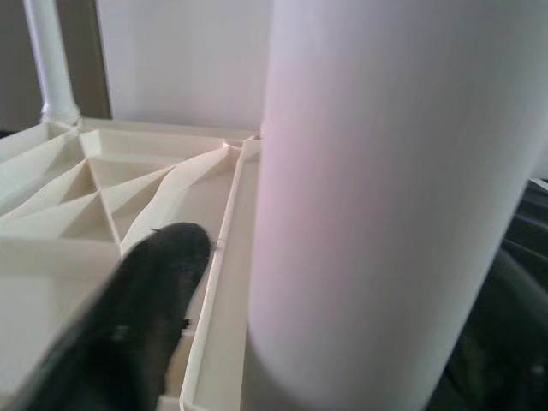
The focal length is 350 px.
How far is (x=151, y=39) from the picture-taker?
51.1cm

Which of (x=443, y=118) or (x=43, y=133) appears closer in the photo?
(x=443, y=118)

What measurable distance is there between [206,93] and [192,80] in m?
0.029

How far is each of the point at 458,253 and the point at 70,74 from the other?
0.618 m

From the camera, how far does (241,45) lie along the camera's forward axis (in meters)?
0.507

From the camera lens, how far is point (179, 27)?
50.3 centimetres

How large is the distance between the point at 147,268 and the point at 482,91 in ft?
0.214

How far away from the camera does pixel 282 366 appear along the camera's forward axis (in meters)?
0.063

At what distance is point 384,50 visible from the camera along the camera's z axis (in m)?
0.046

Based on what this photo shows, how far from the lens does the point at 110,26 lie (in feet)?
1.666

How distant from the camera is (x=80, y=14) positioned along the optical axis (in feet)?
1.637

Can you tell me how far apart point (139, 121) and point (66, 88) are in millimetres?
108

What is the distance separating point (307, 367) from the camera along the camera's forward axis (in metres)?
0.060

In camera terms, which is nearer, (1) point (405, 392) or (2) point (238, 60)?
(1) point (405, 392)

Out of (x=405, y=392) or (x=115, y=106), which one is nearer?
(x=405, y=392)

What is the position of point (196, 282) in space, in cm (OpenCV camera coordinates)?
(-2.0, 2.1, 8.9)

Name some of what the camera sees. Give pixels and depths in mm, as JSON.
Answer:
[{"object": "leg", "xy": [377, 205], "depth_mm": 54}]

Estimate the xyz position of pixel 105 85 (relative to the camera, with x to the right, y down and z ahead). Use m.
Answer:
(-0.264, -0.180, 0.536)
